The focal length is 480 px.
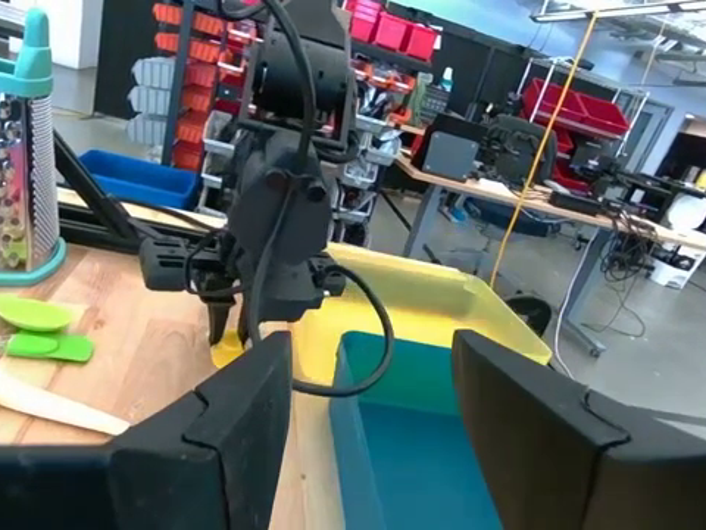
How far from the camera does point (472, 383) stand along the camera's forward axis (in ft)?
0.312

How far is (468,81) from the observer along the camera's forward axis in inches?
179.67

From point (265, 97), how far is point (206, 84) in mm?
2450

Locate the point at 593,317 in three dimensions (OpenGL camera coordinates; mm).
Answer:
(1669, -364, -3412)

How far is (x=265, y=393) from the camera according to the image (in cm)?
7.8

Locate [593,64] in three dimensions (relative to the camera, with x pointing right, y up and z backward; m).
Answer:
(2.373, 1.991, -4.861)

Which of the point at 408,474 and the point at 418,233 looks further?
the point at 418,233

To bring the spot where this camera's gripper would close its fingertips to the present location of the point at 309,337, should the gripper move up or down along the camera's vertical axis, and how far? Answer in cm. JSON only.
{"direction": "down", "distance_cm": 4.7}

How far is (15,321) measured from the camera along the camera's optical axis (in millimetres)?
370

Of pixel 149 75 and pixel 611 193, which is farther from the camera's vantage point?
pixel 611 193

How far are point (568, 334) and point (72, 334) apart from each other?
3075mm

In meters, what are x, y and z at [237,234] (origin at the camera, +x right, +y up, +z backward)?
(-0.073, 0.019, -0.296)

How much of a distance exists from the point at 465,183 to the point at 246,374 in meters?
2.289

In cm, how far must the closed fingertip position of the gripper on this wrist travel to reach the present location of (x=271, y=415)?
3.4

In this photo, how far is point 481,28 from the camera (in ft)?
14.735

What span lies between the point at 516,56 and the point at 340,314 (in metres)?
4.710

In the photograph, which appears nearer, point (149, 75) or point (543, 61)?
point (149, 75)

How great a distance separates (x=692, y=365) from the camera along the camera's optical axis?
10.298 ft

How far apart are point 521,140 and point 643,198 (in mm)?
2669

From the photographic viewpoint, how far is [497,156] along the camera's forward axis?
2.644 m

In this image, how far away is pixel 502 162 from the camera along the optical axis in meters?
2.617

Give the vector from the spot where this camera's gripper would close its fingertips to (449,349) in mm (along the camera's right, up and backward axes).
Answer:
(81, -56, -320)

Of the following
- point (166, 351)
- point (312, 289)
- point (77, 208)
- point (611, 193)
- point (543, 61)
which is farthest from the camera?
point (543, 61)

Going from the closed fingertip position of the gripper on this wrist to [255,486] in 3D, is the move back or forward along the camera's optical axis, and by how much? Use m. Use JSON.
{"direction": "back", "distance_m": 0.036}

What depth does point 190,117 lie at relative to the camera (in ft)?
8.565

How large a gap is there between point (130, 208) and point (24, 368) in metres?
0.356

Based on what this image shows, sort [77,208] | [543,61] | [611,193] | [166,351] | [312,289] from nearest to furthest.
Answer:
[312,289] < [166,351] < [77,208] < [611,193] < [543,61]
